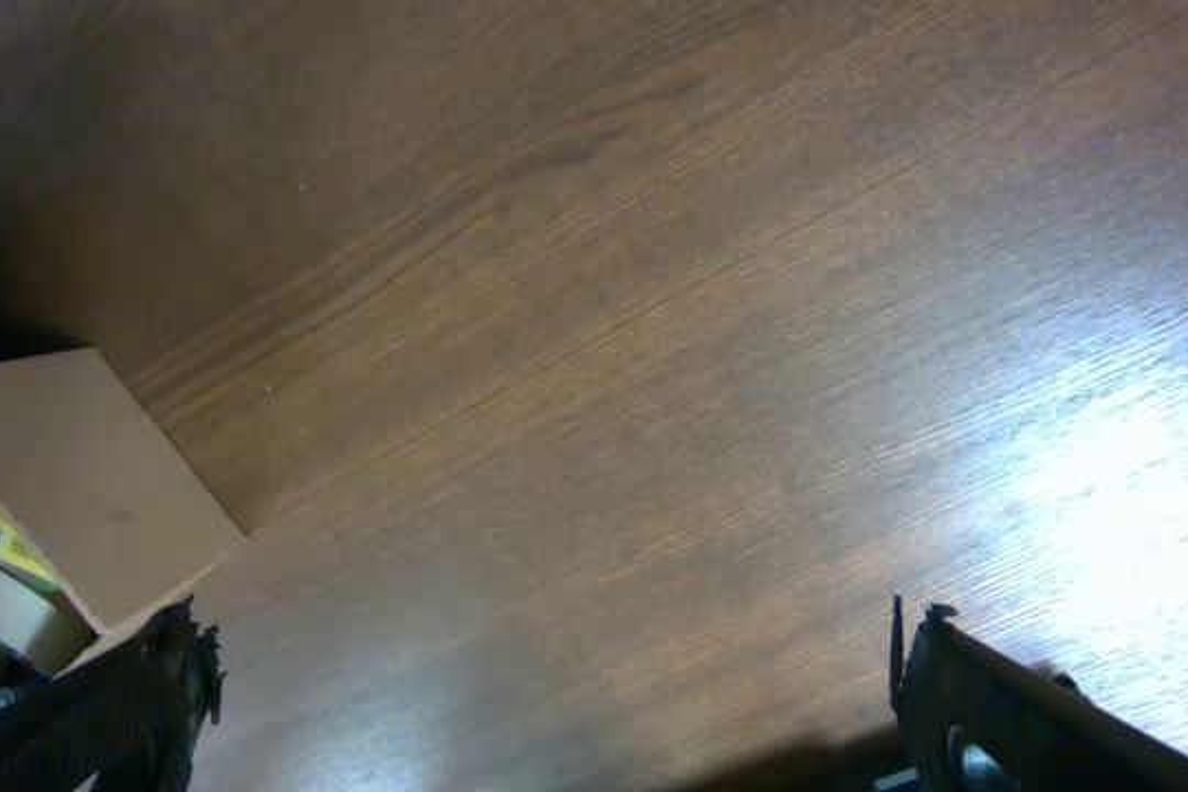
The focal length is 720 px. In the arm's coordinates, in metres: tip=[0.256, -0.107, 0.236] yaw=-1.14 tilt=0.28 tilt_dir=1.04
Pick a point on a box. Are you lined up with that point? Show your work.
Box: at (38, 419)
Where the gripper would land: (647, 366)
Offset right in the image ≈ -0.278 m
Offset up in the image ≈ -0.024 m
Image right, in the arm's axes = (cos(yaw), sin(yaw)) = (cos(-1.14), sin(-1.14)) = (0.418, -0.909)
Image up, in the arm's axes = (-sin(yaw), cos(yaw)) = (0.909, 0.418)
Move = offset right × image right + offset up × image up = -0.278 × (0.418, -0.909) + (-0.024) × (0.909, 0.418) = (-0.138, 0.243) m
New position = tip + move = (0.256, -0.107) + (-0.138, 0.243) = (0.118, 0.136) m
Distance to move = √((-0.138)² + 0.243²) = 0.279 m
Lined up (within 0.02 m)? 0.279 ≥ 0.02, so no
